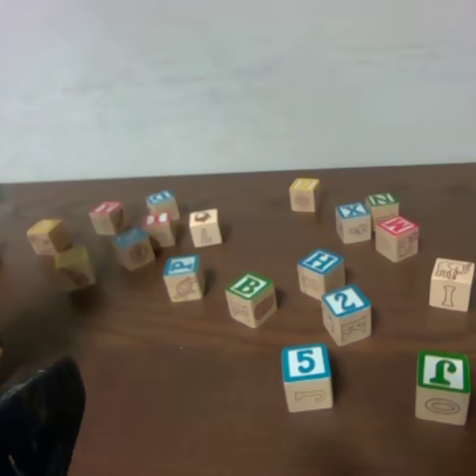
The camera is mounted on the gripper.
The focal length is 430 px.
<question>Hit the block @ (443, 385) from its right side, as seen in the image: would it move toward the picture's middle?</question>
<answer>yes</answer>
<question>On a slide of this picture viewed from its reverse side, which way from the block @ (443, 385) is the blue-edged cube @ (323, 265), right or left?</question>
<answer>right</answer>
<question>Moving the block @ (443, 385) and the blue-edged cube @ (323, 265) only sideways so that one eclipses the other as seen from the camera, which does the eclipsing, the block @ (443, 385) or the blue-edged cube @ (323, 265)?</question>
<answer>the block</answer>
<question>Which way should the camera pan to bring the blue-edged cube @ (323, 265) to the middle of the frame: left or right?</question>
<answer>right</answer>
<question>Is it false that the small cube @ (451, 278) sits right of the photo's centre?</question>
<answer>no</answer>
